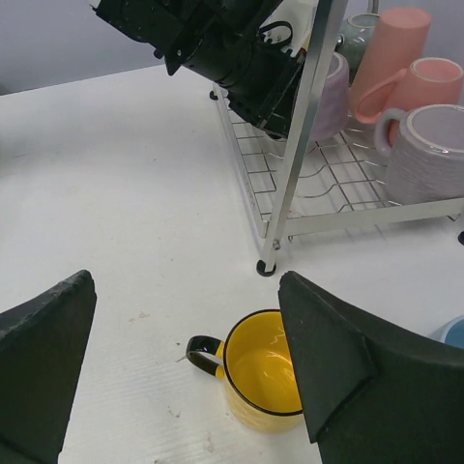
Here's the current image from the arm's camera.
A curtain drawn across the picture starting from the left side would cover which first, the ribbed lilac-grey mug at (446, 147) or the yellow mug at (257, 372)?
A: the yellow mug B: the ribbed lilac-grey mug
A: the yellow mug

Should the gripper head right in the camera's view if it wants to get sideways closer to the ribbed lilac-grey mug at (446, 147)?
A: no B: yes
B: yes

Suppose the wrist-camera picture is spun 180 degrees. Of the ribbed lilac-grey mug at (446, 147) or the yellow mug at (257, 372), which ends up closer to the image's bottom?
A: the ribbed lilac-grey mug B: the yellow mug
A: the ribbed lilac-grey mug

